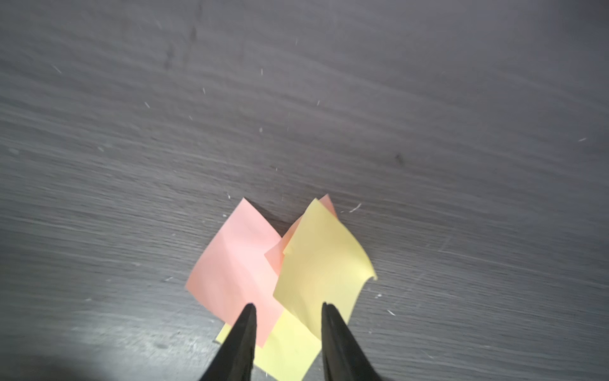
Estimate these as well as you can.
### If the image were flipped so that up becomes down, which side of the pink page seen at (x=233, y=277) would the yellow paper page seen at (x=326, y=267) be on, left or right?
right

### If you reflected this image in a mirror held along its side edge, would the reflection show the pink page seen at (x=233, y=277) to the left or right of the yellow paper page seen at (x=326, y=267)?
right

